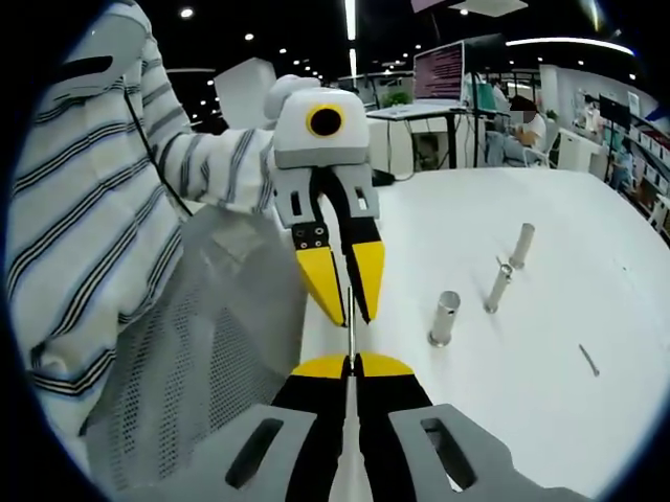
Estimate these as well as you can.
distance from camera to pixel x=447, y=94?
Approx. 20.7 inches.
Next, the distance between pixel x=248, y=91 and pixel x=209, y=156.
Approx. 176.4 inches.
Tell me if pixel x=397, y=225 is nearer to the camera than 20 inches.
Yes.
